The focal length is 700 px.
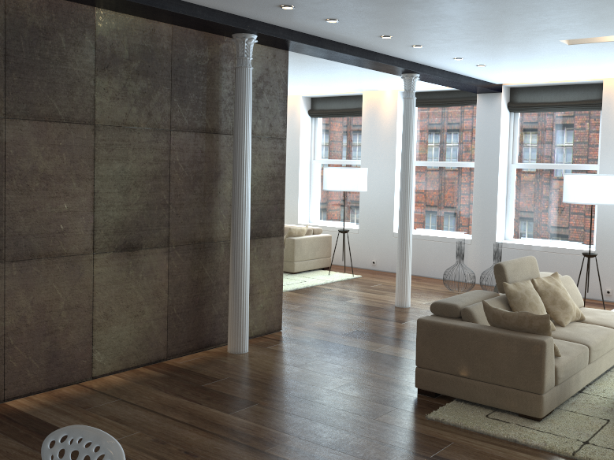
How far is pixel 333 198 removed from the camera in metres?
12.7

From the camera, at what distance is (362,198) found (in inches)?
468

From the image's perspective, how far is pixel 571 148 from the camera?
10027mm

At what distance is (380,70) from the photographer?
827cm

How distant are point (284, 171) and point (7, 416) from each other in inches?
140

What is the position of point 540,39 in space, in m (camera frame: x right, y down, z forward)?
(2.23, -1.82, 6.60)

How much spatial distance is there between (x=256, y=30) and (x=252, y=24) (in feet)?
0.21

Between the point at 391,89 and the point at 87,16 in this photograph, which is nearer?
the point at 87,16

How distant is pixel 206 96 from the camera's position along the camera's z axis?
6266 millimetres

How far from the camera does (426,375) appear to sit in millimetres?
5340

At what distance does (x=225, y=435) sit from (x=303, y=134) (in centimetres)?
880

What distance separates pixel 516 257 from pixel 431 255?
4.61 ft

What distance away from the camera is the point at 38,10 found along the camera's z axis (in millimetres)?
4950

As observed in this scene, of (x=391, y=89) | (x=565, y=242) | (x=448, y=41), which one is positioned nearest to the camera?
(x=448, y=41)

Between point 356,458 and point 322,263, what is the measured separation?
7451 mm

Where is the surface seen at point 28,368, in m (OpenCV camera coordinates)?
(-2.02, 1.00, 5.14)

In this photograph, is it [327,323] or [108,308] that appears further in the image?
[327,323]

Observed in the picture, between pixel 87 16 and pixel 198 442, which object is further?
pixel 87 16

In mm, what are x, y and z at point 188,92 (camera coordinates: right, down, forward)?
(-1038, -1208, 6105)

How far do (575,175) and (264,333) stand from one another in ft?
14.1

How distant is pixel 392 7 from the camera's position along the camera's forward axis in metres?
5.44

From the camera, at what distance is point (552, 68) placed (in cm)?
845

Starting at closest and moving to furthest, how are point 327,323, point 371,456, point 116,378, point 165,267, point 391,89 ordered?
point 371,456
point 116,378
point 165,267
point 327,323
point 391,89
